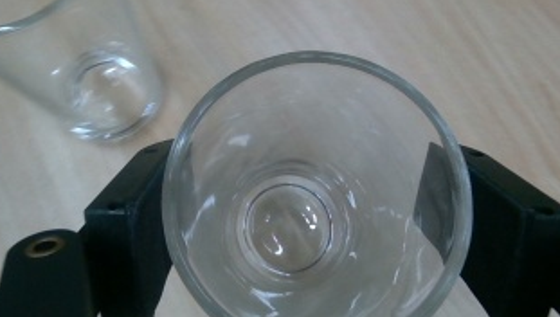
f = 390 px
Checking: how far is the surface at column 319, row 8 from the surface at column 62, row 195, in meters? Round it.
0.18
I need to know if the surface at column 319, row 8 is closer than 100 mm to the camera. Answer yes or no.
No.
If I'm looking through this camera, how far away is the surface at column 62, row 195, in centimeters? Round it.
20
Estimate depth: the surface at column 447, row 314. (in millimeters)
199
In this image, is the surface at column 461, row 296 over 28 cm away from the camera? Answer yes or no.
No.
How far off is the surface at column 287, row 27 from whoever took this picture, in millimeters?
238
